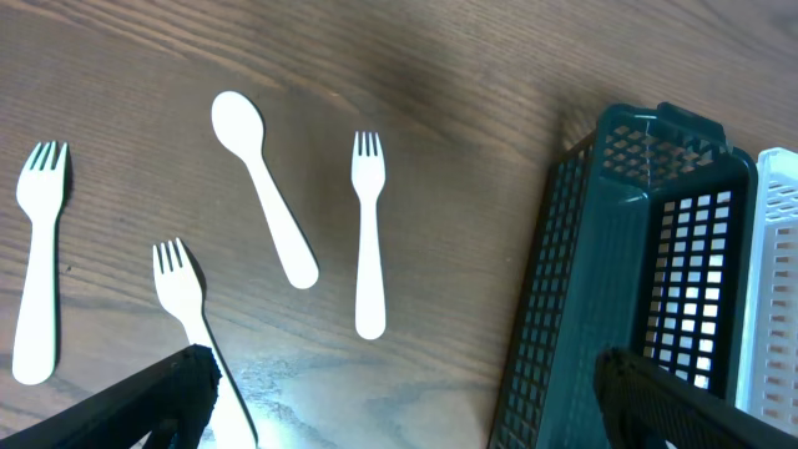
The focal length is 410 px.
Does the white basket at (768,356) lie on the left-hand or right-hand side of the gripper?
right
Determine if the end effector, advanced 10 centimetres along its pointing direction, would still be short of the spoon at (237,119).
yes
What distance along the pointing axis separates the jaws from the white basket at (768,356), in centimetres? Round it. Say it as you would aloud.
nineteen centimetres
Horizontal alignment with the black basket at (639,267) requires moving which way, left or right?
right
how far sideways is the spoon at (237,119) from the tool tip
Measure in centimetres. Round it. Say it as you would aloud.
left by thirteen centimetres
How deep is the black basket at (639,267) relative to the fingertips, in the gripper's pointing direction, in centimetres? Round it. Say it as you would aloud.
twenty-three centimetres
